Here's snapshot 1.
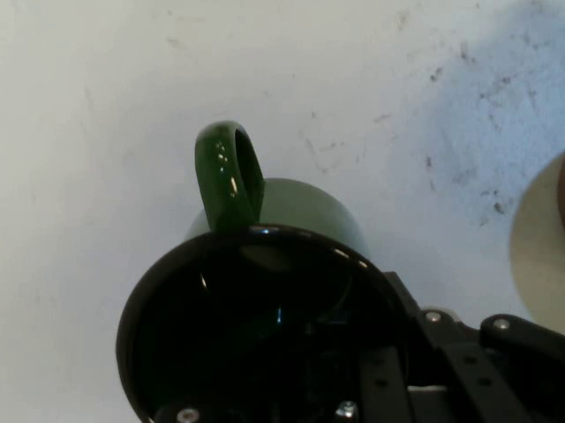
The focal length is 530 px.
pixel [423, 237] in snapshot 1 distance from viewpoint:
25.0 cm.
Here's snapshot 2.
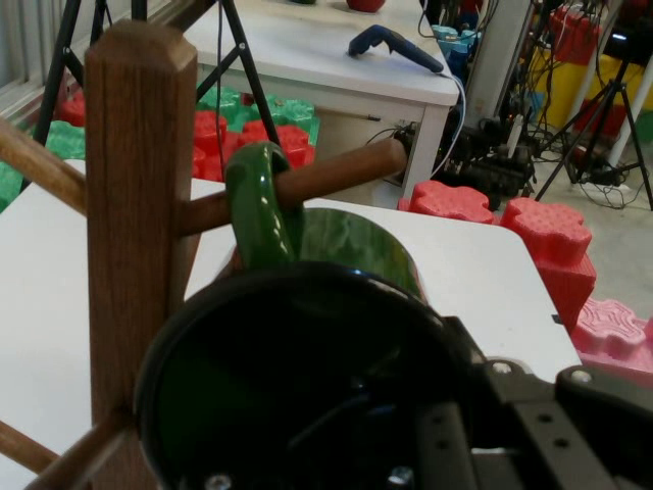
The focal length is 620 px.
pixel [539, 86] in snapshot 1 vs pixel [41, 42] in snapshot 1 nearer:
Pixel [539, 86] in snapshot 1.
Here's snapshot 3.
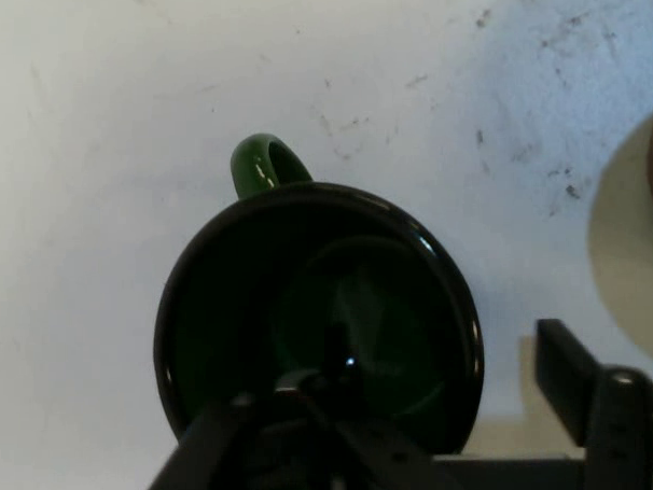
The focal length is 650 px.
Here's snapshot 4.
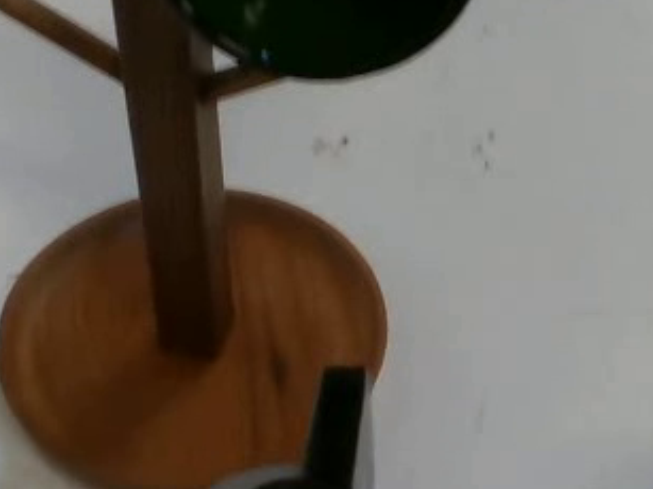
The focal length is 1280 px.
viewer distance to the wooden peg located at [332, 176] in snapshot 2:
15.5 cm.
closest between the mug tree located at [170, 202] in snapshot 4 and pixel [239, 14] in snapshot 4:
Pixel [239, 14] in snapshot 4.
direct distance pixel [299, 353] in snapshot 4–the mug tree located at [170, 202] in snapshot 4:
9.3 cm.
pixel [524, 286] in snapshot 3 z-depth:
23.2 cm.
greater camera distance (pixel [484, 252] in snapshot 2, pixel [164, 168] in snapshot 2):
Pixel [484, 252] in snapshot 2.
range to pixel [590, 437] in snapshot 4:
48.5 cm.
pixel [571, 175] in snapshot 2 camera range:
244.1 cm.
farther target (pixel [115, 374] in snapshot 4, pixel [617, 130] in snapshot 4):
Pixel [617, 130] in snapshot 4.
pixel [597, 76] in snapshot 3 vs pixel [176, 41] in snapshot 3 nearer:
Pixel [597, 76] in snapshot 3.
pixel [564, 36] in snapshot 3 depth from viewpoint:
22.8 cm.
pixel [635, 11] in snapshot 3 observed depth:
22.2 cm.
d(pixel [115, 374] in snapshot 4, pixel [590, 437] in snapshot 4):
18.0 cm.
